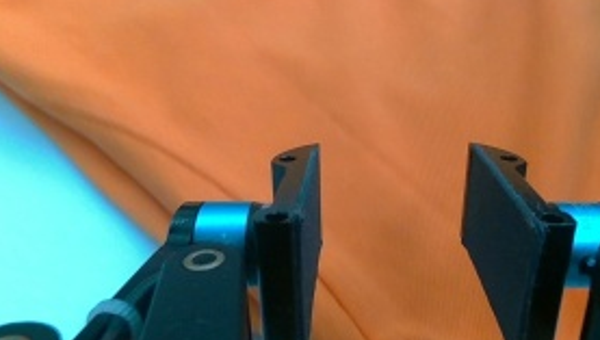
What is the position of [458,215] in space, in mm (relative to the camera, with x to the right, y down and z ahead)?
(55, 16, 157)

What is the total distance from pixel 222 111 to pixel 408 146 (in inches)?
2.76

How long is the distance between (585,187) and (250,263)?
0.479 feet

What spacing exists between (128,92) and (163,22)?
4.3 cm

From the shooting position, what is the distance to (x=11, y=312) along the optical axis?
0.141 metres

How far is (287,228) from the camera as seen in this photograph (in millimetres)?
76

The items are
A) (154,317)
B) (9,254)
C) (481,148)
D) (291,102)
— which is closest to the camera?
(154,317)

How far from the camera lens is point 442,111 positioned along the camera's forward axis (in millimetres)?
185

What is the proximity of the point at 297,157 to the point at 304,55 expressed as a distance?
111 millimetres

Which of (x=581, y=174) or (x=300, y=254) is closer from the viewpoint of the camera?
(x=300, y=254)

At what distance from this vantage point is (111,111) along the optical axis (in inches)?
6.45

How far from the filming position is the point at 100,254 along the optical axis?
0.498ft

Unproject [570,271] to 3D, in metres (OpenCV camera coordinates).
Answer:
(0.046, 0.017, 0.074)

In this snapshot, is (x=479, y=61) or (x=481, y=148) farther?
(x=479, y=61)

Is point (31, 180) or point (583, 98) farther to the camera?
point (583, 98)

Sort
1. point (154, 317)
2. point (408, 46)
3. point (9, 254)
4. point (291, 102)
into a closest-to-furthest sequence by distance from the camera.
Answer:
point (154, 317)
point (9, 254)
point (291, 102)
point (408, 46)

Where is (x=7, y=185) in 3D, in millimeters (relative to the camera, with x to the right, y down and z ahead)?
(-96, 5, 165)

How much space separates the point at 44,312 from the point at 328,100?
118 millimetres

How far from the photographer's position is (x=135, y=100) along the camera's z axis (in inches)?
6.73

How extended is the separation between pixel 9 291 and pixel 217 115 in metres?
0.083

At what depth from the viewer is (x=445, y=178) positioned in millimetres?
166

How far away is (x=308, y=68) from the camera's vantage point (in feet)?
0.650

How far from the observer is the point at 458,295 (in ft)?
0.455
